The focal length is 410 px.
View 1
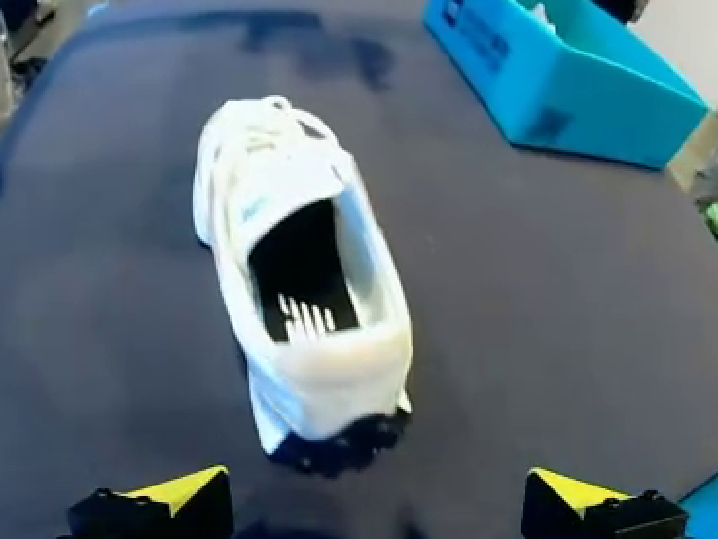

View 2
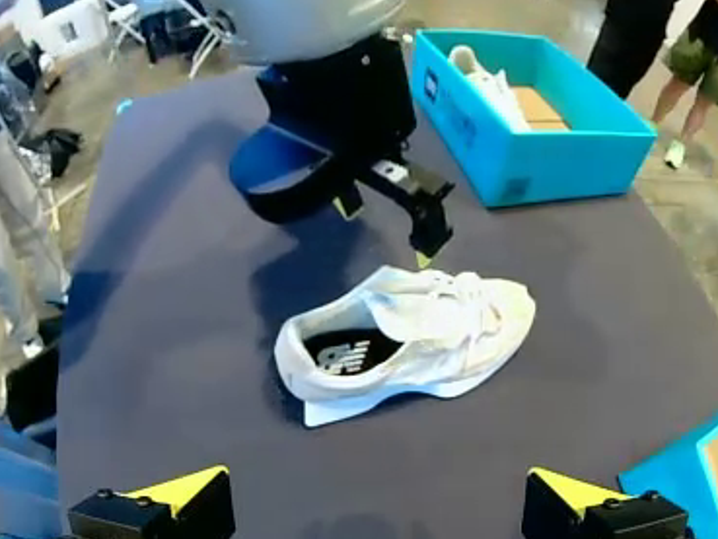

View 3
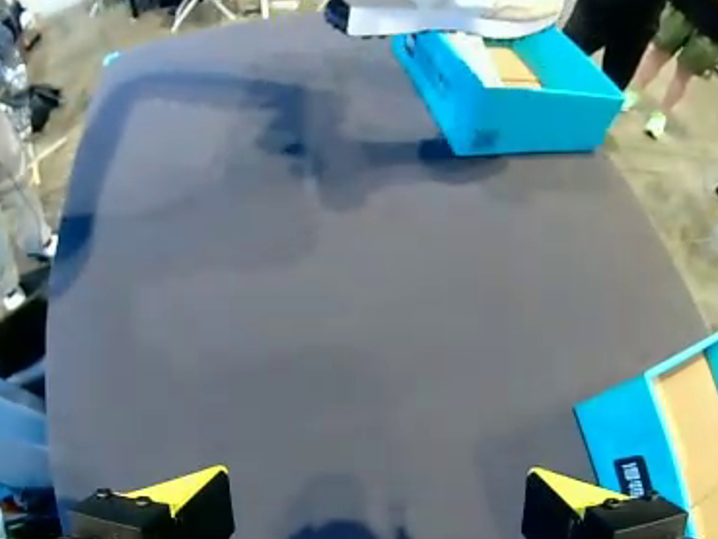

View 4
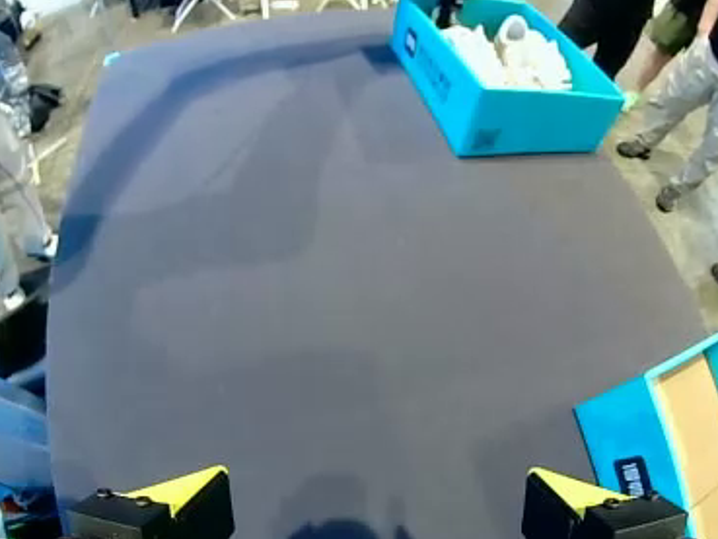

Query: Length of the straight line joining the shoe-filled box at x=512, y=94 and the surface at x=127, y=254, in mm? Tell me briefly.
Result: Roughly 580 millimeters.
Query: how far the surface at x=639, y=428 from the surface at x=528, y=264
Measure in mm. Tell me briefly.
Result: Roughly 274 millimeters.
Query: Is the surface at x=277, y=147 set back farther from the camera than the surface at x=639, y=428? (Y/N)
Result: Y
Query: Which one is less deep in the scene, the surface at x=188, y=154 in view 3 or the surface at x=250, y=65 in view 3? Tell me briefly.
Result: The surface at x=188, y=154 in view 3 is in front.
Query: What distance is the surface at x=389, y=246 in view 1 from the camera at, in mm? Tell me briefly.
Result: Roughly 324 millimeters from the viewpoint.
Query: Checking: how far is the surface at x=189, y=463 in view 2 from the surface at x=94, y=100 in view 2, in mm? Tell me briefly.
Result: Estimated: 3357 millimeters.
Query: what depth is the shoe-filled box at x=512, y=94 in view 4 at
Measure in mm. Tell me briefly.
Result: About 519 millimeters.
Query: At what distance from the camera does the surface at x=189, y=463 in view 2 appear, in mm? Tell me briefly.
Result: 374 millimeters or so.
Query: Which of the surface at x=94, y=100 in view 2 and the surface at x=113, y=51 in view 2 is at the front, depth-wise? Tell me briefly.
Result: Closer: the surface at x=94, y=100 in view 2
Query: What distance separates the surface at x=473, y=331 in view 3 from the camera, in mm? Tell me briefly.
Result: Maybe 473 millimeters.
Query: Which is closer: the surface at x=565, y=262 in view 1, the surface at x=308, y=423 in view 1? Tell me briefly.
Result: The surface at x=308, y=423 in view 1, I think.
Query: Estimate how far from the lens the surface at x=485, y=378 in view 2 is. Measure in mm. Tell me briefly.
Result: The surface at x=485, y=378 in view 2 sits about 418 millimeters away.
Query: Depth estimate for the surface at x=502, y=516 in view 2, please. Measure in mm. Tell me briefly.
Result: Around 337 millimeters.
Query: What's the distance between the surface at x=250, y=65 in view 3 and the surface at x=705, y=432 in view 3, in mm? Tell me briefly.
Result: roughly 1026 millimeters
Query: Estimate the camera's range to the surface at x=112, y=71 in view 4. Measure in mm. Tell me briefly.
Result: 757 millimeters.
